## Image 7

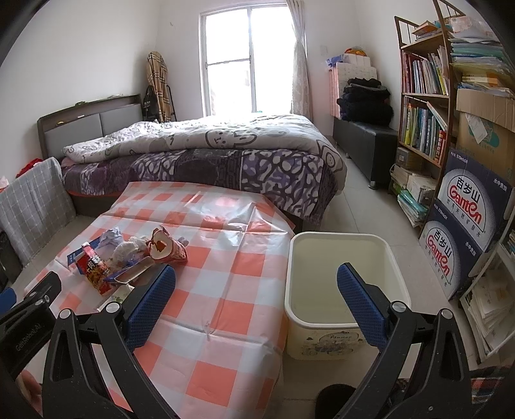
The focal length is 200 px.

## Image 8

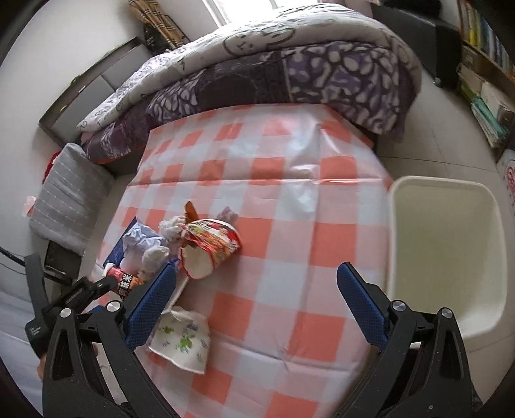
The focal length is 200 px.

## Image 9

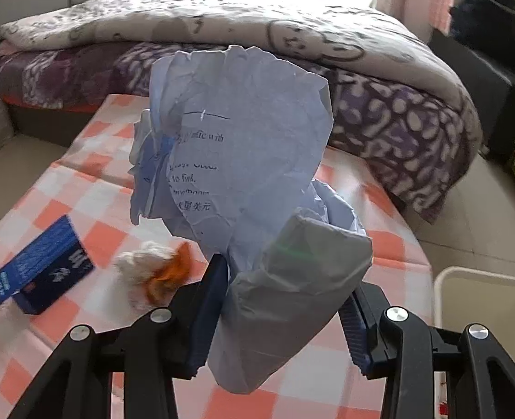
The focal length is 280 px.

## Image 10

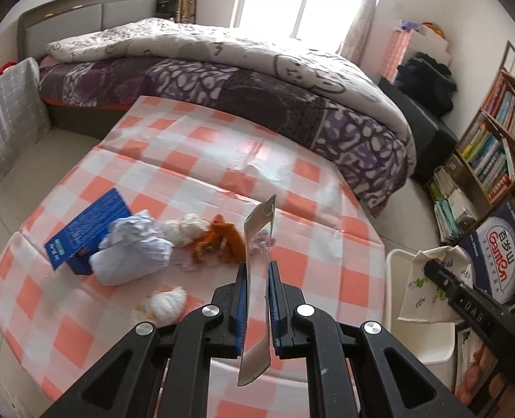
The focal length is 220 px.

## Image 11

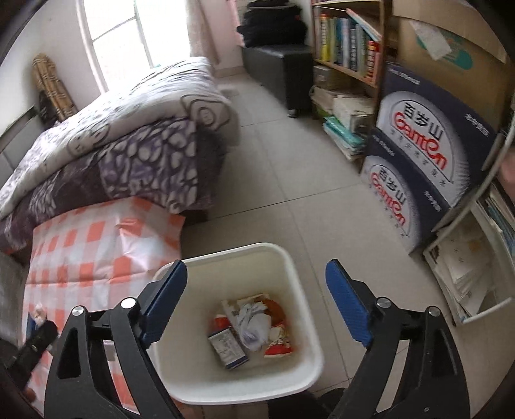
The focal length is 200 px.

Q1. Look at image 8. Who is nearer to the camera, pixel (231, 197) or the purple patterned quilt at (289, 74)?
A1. pixel (231, 197)

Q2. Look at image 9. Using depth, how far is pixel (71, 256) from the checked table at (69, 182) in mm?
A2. about 177 millimetres

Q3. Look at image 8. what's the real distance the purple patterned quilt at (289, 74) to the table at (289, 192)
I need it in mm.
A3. about 305 millimetres

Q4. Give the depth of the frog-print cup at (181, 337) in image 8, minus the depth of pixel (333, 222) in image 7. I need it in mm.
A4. -703 millimetres

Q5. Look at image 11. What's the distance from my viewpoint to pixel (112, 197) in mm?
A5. about 441 millimetres

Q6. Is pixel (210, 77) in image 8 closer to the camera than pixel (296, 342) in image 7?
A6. nope

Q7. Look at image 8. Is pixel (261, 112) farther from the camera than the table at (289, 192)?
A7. yep

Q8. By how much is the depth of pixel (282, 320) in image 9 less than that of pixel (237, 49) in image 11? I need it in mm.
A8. 1630 millimetres

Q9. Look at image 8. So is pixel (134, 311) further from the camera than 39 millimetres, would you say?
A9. yep

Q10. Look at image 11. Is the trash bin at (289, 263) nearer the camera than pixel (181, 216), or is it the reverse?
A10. the trash bin at (289, 263)

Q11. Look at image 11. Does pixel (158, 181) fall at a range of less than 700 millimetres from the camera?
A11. yep

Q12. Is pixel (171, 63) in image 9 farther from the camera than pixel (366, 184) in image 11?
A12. nope

